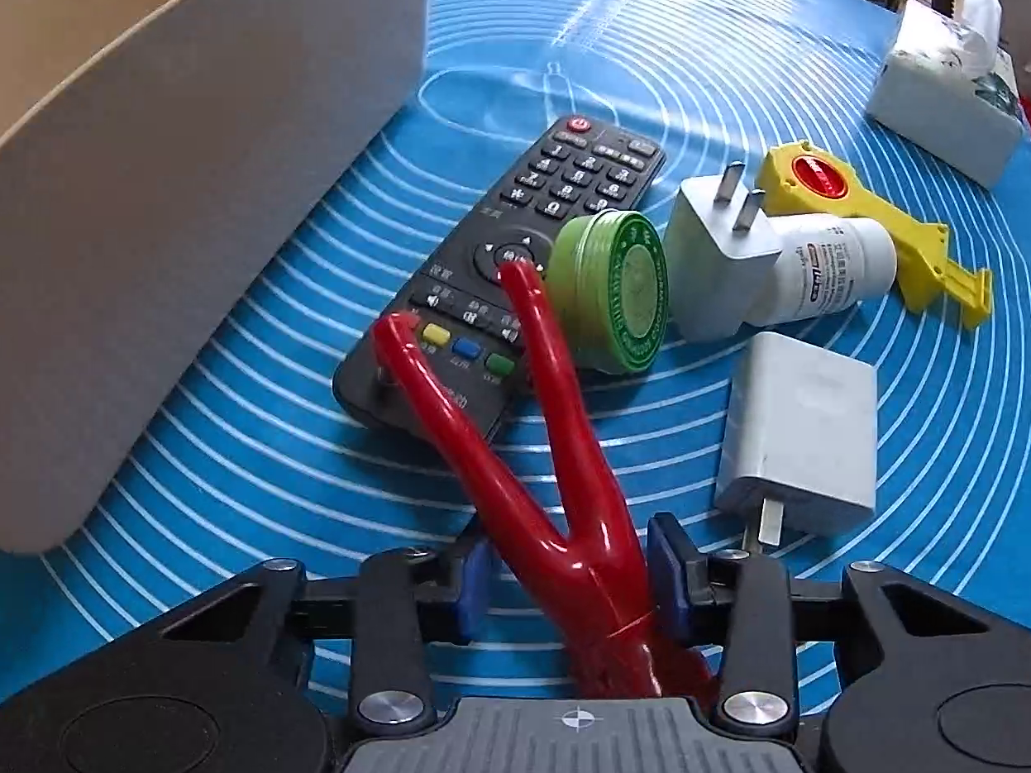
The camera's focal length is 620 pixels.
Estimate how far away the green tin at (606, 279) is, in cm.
17.4
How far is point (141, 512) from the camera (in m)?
0.152
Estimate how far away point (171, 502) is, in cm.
15.6
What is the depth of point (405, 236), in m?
0.217
